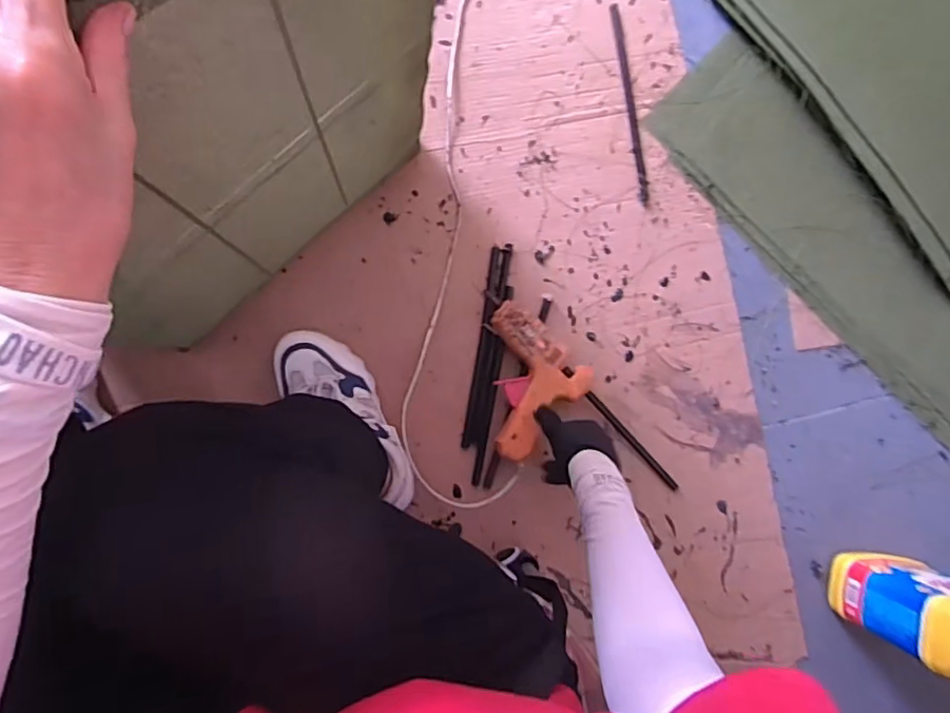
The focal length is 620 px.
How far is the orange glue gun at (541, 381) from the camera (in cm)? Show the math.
Edges: (513, 303), (514, 461)
Physical size ~ 20.4 cm
Size in pixels = sqrt((514 - 513)**2 + (461 - 303)**2) = 158 px
Depth = focal length * physical size / size in pixels = 620 * 20.4 / 158 = 80.1 cm
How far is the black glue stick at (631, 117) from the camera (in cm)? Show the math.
Edges: (613, 3), (646, 206)
Physical size ~ 28.4 cm
Size in pixels = sqrt((646 - 613)**2 + (206 - 3)**2) = 206 px
Depth = focal length * physical size / size in pixels = 620 * 28.4 / 206 = 85.5 cm
